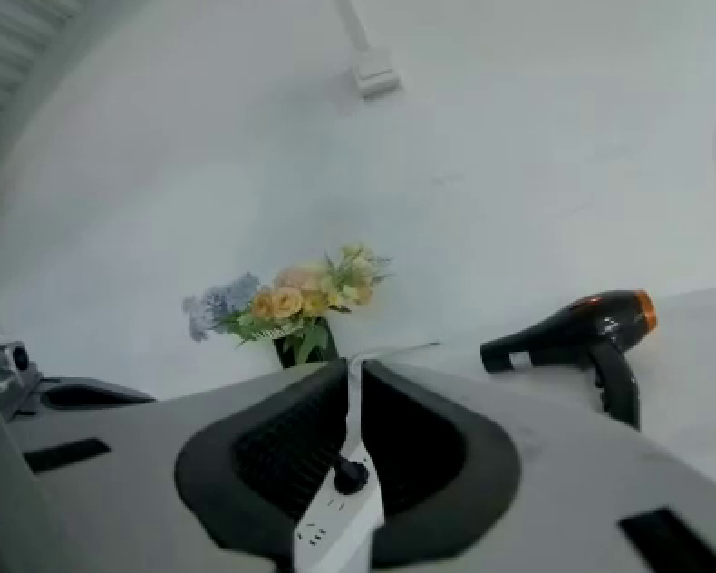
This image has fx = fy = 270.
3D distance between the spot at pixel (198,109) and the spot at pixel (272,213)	372mm.
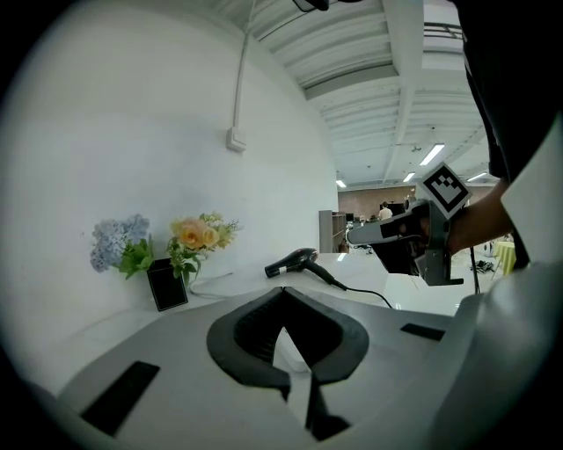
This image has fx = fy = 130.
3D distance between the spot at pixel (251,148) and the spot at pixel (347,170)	4460mm.
